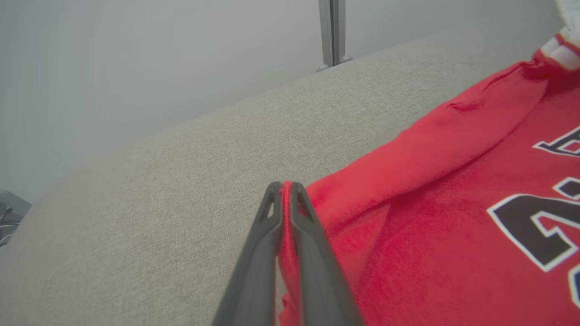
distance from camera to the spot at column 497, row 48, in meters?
Roughly 0.263 meters.
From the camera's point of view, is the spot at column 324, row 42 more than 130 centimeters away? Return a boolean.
False
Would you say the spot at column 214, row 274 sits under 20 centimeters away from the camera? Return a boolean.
True
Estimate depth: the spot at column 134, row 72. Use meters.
Approximately 0.474 meters.
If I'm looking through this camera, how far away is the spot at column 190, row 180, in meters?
Around 0.213 meters.
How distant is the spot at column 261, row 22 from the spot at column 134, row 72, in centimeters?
~29.9 centimeters
